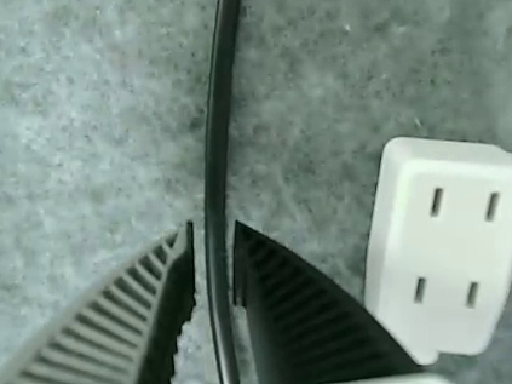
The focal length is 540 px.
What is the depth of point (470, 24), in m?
0.133
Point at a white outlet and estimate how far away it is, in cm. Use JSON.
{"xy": [452, 211], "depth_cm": 11.9}
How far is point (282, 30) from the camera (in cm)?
13.4
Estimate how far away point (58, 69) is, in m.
0.137
